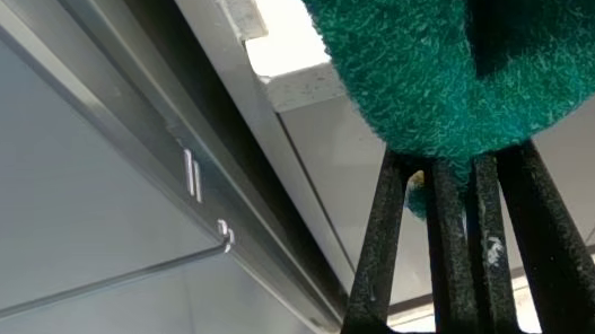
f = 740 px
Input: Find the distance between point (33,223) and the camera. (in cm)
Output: 35.0
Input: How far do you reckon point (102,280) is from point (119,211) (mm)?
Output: 99
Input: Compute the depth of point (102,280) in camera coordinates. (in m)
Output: 0.439
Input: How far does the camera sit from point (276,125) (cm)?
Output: 46.9
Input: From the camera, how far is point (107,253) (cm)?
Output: 40.0
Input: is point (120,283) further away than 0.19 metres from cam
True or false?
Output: True
